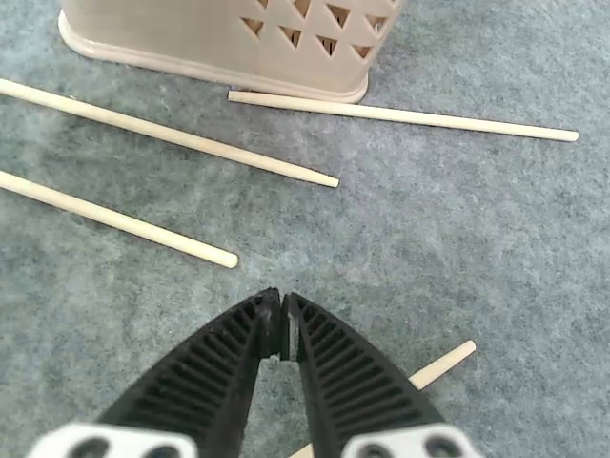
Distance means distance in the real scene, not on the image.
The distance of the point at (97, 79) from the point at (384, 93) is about 13 centimetres.
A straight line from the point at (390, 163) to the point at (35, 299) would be 15 centimetres long.
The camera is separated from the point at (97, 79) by 19 centimetres.
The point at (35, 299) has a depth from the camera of 15 centimetres.
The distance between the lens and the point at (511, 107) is 22 centimetres.
